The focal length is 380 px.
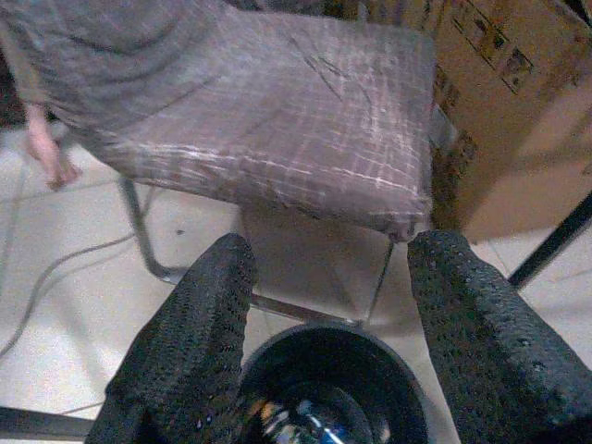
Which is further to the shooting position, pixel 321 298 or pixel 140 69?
pixel 321 298

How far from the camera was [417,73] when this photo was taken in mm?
553

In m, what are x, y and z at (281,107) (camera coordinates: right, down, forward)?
(-0.021, -0.146, 0.478)

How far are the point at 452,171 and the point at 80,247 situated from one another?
79.7 centimetres

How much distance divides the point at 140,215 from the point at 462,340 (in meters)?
0.613

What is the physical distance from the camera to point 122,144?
0.440 metres

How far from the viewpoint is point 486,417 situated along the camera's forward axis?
0.211 feet

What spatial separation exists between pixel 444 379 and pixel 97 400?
715 millimetres

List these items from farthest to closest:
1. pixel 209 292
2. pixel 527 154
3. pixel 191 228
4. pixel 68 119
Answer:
pixel 191 228 → pixel 527 154 → pixel 68 119 → pixel 209 292

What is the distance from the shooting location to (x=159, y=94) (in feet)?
1.508

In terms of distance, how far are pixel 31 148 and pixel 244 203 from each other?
705 mm

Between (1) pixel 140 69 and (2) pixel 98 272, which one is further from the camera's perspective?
(2) pixel 98 272

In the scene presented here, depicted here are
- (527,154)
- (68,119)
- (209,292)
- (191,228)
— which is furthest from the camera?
(191,228)

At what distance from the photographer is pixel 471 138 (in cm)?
70.8

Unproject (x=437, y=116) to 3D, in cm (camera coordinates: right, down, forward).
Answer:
(29.7, -22.8, 79.9)

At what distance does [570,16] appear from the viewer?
482mm

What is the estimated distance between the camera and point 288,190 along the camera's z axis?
41.4cm

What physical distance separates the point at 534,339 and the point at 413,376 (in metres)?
0.448

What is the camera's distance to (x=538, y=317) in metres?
0.064

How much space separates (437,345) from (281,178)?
33.5 centimetres

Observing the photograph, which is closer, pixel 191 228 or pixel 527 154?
pixel 527 154

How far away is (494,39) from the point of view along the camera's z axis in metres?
0.607

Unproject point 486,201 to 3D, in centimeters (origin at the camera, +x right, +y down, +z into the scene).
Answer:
(35.4, -4.1, 70.8)
